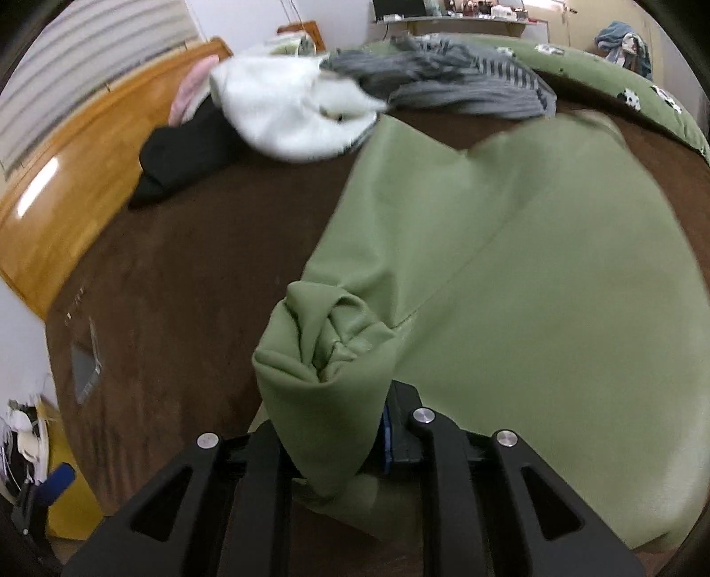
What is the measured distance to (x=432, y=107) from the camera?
0.407 meters

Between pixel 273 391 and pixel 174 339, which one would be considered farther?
pixel 174 339

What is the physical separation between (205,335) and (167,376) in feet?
0.187

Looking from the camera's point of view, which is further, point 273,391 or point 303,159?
point 303,159

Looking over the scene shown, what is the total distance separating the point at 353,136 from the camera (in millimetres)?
384

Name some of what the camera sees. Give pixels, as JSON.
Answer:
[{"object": "large olive-green garment", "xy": [533, 266]}]

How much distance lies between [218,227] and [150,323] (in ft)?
0.530

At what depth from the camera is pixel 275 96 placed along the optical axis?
15.27 inches

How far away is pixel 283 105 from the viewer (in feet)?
1.218

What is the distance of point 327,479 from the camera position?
0.067 meters

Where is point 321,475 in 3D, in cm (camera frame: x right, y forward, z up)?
(-0.9, 6.6, -5.2)

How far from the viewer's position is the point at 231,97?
385mm

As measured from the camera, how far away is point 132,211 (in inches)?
23.54

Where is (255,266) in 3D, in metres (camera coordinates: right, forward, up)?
(-0.099, 0.262, 0.029)

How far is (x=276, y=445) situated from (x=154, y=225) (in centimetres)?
58.1

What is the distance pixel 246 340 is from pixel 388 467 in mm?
173

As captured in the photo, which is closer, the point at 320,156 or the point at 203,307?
the point at 203,307

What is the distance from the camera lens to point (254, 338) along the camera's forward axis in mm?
207
